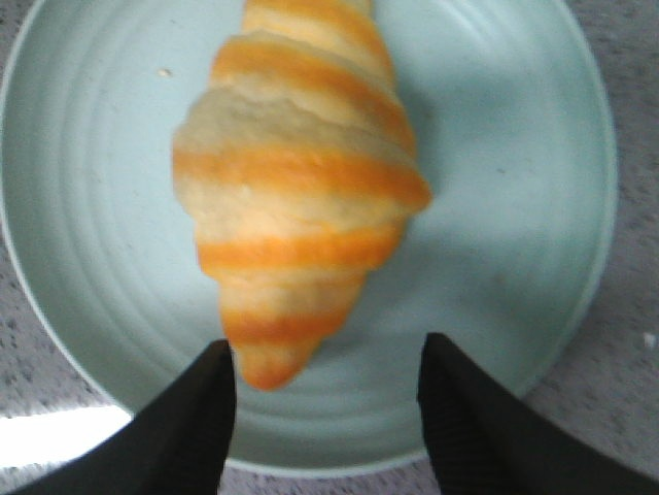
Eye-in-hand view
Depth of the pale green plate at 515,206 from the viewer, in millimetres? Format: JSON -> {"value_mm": 191}
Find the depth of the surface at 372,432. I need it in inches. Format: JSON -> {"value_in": 6.9}
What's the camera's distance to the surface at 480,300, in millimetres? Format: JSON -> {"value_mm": 188}
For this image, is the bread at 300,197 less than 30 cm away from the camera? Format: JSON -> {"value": true}
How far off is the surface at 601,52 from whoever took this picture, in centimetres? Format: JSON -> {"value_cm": 20.7}
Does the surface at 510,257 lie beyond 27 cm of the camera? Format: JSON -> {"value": false}
